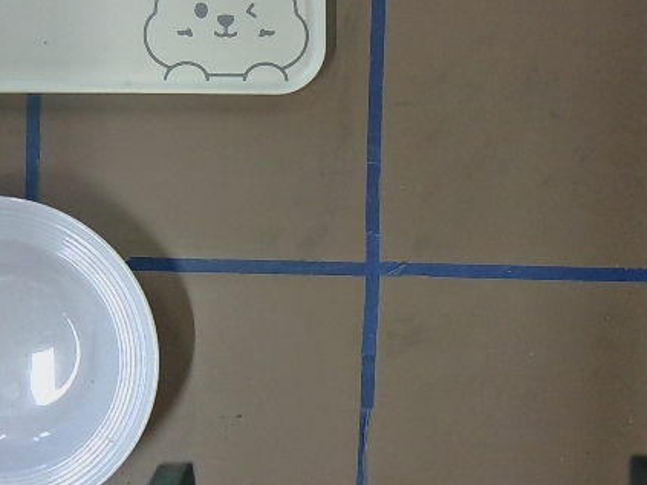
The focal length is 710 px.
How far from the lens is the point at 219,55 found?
506 mm

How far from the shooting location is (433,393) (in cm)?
52.4

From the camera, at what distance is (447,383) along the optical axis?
1.716 ft

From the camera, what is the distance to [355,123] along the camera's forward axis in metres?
0.51

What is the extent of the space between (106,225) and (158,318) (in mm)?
77

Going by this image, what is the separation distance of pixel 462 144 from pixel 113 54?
257 millimetres

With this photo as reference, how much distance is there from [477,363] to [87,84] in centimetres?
34.5

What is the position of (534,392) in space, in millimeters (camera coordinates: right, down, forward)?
(155, 110, 522)

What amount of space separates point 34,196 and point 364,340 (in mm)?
260

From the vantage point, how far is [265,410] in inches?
20.78

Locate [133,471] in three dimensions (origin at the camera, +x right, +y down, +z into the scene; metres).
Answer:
(-0.139, 0.168, 0.534)

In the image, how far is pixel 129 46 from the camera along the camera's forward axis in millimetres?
508

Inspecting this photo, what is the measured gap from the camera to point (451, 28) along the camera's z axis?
0.50 metres

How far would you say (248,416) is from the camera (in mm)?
529

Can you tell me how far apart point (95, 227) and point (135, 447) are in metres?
0.16

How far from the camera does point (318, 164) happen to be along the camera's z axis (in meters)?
0.51

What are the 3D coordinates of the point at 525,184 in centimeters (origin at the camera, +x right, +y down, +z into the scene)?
(14.7, -4.2, 51.0)

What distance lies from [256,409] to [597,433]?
25.2cm
